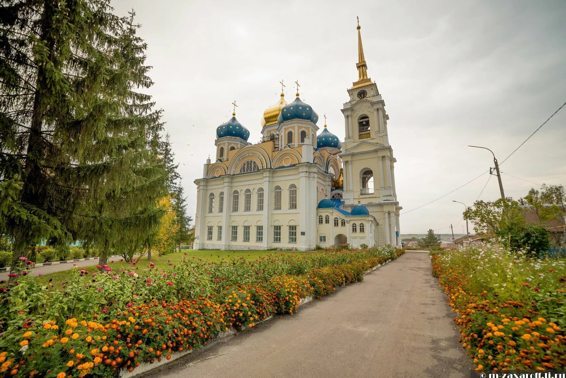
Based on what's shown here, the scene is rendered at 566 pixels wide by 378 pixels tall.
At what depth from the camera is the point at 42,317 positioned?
3608 millimetres

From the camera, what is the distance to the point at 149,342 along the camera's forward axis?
3951 millimetres

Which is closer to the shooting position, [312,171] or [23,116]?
[23,116]

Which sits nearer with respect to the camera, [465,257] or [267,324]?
[267,324]

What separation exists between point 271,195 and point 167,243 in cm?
1233

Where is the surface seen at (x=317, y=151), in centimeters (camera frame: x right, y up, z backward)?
(419, 456, -3071)

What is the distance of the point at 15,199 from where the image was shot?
5.01 meters

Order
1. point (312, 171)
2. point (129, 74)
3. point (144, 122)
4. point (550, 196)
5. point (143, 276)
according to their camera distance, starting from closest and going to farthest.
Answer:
point (143, 276), point (129, 74), point (144, 122), point (312, 171), point (550, 196)

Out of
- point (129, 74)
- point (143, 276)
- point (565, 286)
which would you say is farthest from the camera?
point (129, 74)

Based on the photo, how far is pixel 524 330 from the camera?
125 inches

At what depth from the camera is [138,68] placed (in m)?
11.4

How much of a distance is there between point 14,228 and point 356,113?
30.5m

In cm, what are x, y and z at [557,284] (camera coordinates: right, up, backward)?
(437, -152, -400)

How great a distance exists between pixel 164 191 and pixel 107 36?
15.0 ft

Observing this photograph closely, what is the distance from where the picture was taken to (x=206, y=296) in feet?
18.5

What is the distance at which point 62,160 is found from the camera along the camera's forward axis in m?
6.37

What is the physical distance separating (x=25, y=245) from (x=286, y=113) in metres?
28.3

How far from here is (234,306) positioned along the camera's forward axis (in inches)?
214

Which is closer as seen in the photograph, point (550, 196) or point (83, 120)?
point (83, 120)

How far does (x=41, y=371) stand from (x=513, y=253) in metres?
11.6

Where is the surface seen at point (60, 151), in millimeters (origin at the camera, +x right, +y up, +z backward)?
(-5564, 951, -6423)

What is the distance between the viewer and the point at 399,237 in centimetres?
3056

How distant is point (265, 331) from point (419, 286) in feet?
25.8
